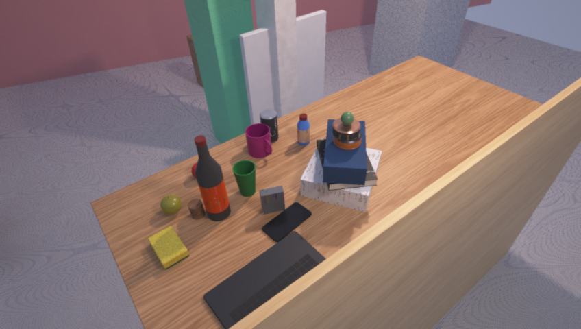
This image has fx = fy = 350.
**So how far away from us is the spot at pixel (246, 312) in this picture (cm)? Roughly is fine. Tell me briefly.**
Close to 87 cm.

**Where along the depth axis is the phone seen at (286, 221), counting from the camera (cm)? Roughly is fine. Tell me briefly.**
Looks like 108 cm.

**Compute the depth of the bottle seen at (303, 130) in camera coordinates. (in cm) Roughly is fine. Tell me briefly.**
Somewhere near 132 cm.

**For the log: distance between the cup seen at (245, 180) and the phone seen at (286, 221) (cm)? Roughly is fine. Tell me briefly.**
roughly 19 cm

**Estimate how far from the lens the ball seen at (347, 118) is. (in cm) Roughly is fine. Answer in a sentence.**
I'd estimate 102 cm.

